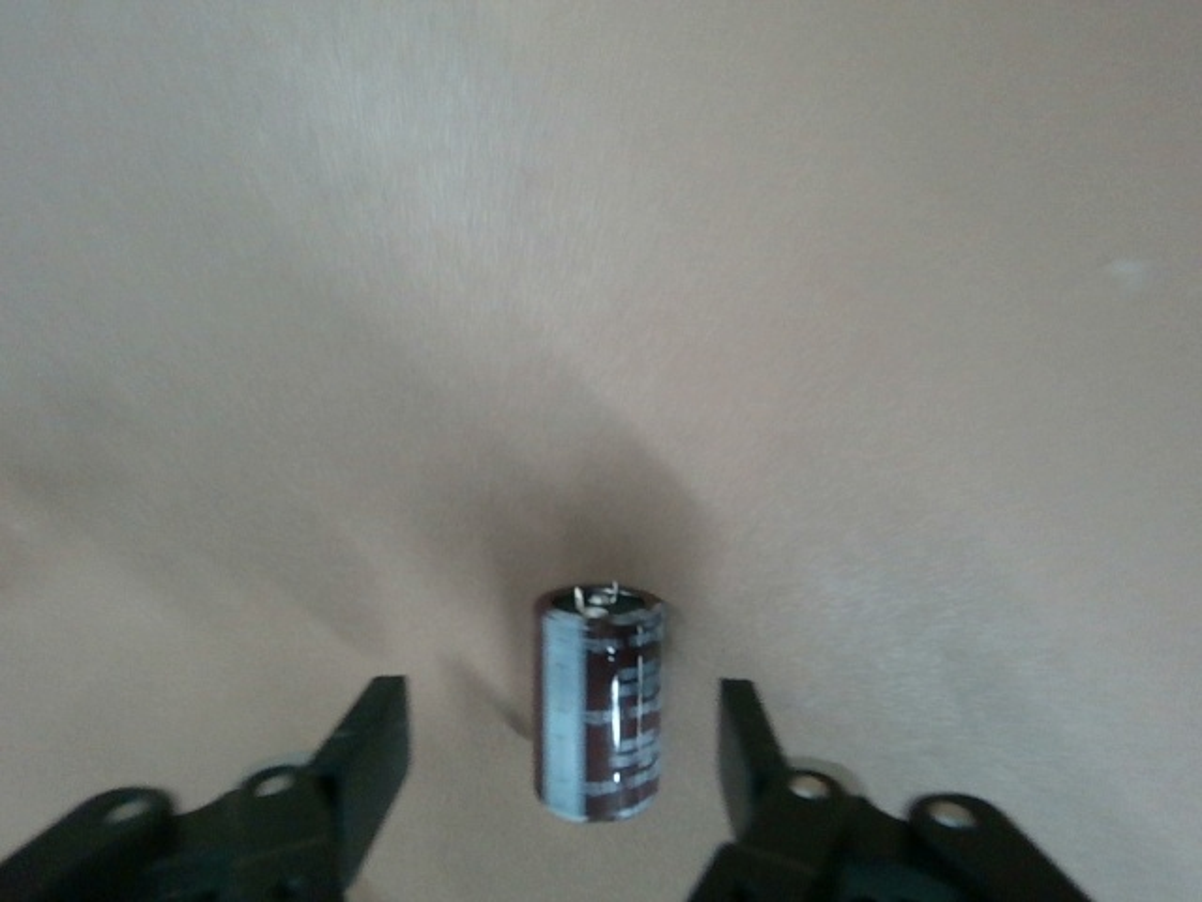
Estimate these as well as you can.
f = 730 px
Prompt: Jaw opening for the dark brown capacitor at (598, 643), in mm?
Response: 28 mm

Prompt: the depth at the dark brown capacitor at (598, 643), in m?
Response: 0.158 m

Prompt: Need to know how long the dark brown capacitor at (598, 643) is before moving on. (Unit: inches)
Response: 2.0 in

